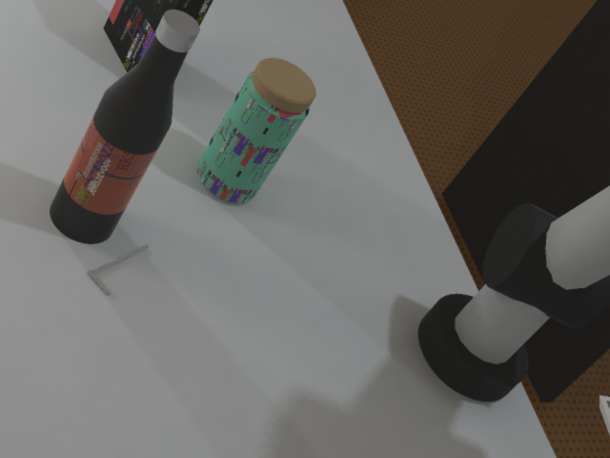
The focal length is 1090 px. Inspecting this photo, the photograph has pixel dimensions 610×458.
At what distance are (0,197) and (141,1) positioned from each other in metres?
0.29

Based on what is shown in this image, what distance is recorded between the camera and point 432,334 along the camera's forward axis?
1060 mm

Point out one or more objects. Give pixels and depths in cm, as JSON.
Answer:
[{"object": "bottle", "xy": [123, 136], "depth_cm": 87.6}]

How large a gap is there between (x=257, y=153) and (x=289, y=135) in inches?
1.37

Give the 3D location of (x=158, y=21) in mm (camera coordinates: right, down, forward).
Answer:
(-148, -209, 1098)

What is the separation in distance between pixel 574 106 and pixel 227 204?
5.477ft

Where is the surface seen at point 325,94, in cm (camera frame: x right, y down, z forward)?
(2.5, -16.1, 130.8)

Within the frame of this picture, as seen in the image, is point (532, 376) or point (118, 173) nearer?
point (118, 173)

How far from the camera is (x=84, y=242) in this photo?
0.96 m

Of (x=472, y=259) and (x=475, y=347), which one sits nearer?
(x=475, y=347)

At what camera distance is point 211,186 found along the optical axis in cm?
107.5

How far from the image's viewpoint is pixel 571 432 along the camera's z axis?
100.27 inches

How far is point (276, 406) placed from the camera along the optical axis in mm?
938

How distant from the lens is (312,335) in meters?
1.02

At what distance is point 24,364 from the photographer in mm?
844

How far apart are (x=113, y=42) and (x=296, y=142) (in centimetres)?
22.7

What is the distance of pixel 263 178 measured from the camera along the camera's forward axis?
1077mm

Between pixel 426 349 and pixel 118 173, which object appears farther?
pixel 426 349
